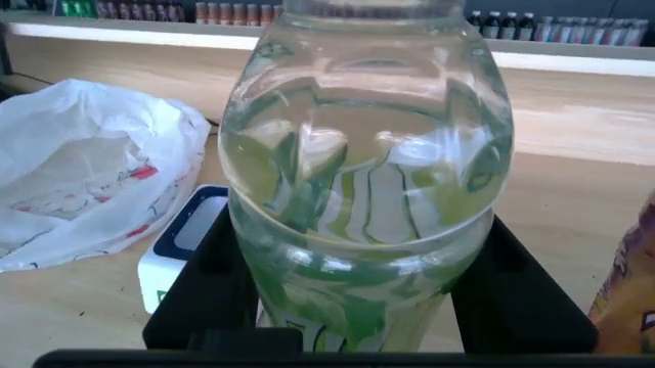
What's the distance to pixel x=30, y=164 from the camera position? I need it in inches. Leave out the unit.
18.3
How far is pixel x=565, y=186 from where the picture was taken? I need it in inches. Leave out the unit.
19.1
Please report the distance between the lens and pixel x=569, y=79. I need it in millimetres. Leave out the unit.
504
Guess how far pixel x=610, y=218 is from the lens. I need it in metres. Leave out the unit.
0.424
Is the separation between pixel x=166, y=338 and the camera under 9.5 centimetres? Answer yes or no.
yes
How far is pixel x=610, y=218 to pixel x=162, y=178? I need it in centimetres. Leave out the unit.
56.1
